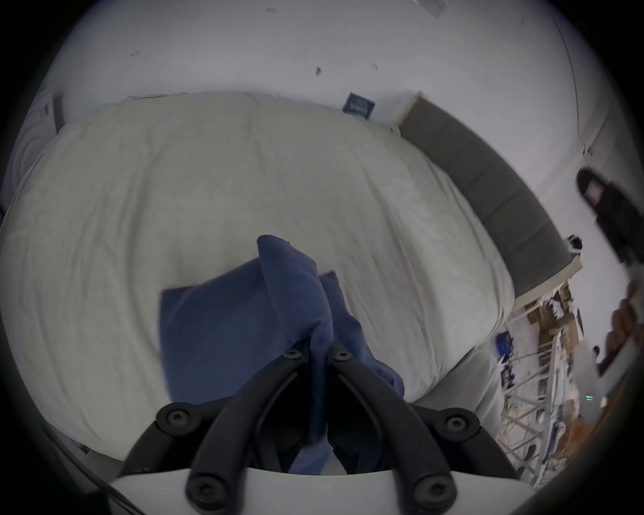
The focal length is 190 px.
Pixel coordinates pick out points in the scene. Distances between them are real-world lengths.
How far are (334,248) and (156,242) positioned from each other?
0.263m

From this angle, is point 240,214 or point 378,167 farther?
point 378,167

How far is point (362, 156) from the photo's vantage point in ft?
1.677

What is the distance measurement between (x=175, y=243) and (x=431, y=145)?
3.541 ft

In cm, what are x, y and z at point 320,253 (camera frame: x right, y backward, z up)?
(-0.3, -28.4, 0.7)

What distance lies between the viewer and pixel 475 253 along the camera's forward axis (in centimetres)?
49.4

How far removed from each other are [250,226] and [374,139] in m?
0.665

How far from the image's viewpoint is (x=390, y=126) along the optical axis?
3.149 feet

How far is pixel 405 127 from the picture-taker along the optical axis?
2.908 feet

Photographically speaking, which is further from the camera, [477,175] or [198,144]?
[477,175]

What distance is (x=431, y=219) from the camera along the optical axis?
18.93 inches

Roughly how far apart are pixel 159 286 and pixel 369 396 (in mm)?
239

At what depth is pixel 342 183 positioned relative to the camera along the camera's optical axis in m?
0.397

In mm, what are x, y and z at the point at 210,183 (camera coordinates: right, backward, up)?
(-188, -269, 125)

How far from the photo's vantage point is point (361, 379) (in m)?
0.067

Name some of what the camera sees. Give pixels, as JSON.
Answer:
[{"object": "shirt", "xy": [237, 325]}]

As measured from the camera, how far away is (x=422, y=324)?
0.293 meters

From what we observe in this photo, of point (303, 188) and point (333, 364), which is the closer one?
point (333, 364)
